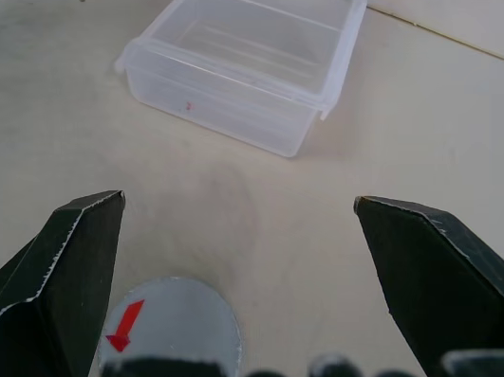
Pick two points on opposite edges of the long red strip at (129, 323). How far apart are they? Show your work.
Real size: about 1.7 cm
Edges: (113, 346), (142, 306)
Size in the image = sqrt((142 - 113)^2 + (346 - 306)^2) = 49 px
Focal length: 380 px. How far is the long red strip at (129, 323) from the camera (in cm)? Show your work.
Depth = focal length * real size / size in the image = 380 * 1.7 / 49 = 13.2 cm
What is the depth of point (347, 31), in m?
0.208
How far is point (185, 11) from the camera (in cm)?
23.2
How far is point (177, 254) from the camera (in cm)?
16.3
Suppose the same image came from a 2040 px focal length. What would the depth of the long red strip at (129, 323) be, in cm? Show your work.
Depth = focal length * real size / size in the image = 2040 * 1.7 / 49 = 70.8 cm
